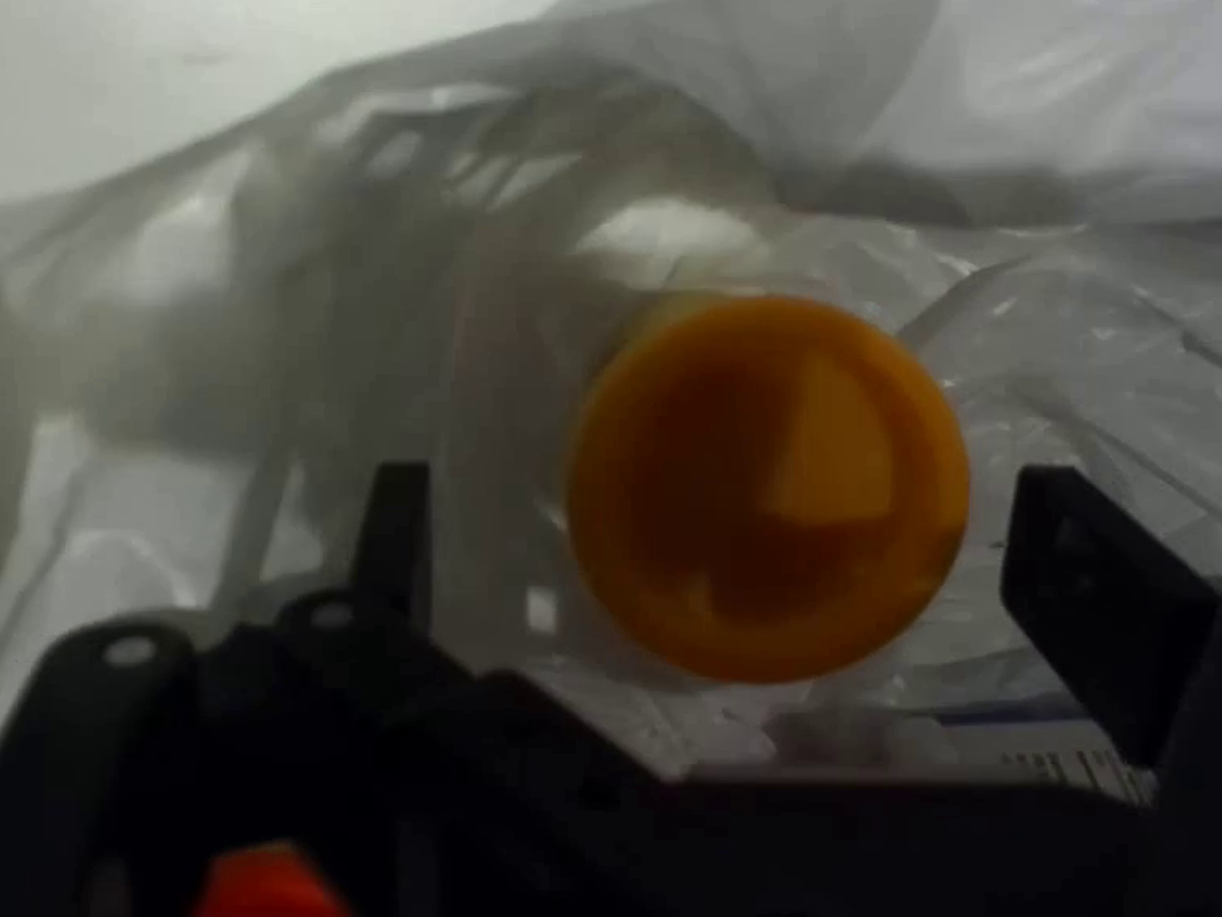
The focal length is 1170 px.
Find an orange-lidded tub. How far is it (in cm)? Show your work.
Location: (767, 492)
Endpoints: (564, 489), (968, 489)
Size in the image = 968 − 564 = 404 px
True size ≈ 5.0 cm
Depth = focal length × true size / size in the image = 1170 × 5.0 / 404 = 14.5 cm
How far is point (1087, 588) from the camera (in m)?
0.139
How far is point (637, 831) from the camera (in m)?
0.081
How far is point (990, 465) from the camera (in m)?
0.200
